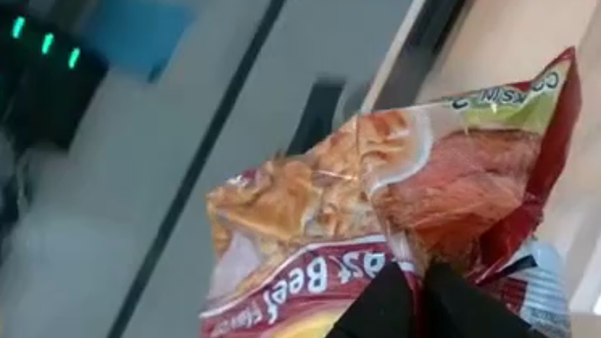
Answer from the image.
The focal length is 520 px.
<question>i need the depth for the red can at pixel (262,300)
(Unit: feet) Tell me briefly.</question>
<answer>There isn't a red can in this view.</answer>
